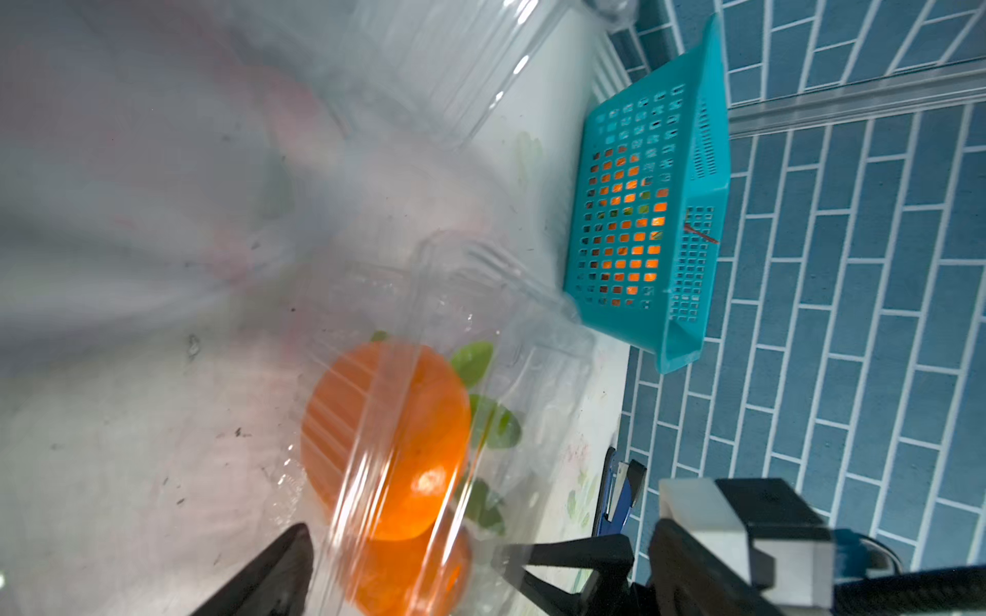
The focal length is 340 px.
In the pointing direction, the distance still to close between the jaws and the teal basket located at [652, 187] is 23.9 centimeters.
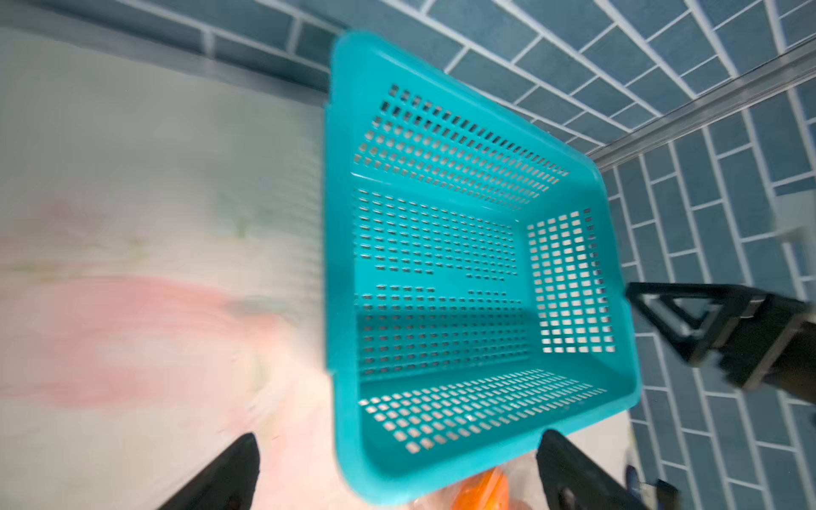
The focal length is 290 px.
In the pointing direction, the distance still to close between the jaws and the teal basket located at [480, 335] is 21.0 centimeters.
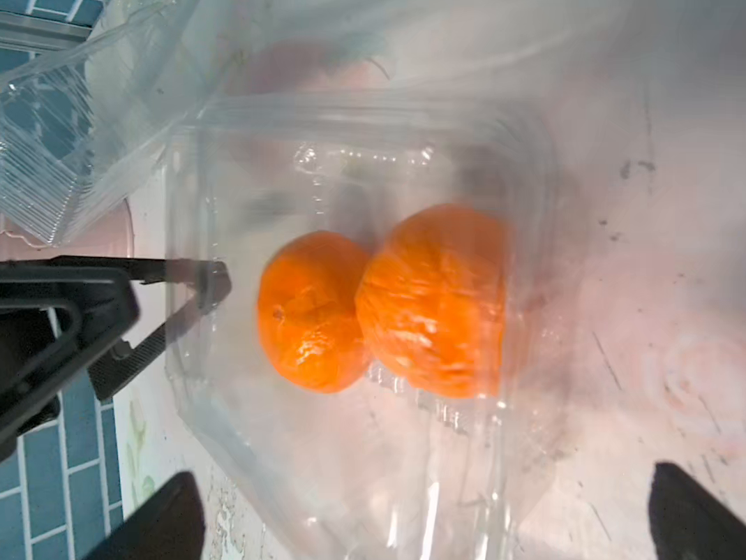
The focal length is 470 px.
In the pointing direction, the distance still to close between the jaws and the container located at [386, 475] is 8.6 centimeters.
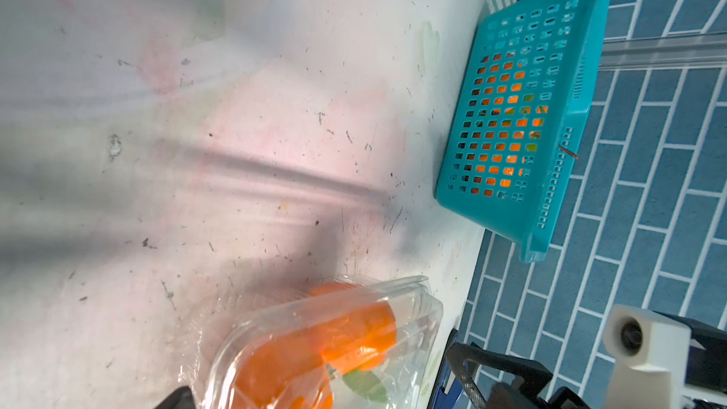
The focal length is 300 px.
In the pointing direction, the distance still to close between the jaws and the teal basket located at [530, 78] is 23.7 centimeters.
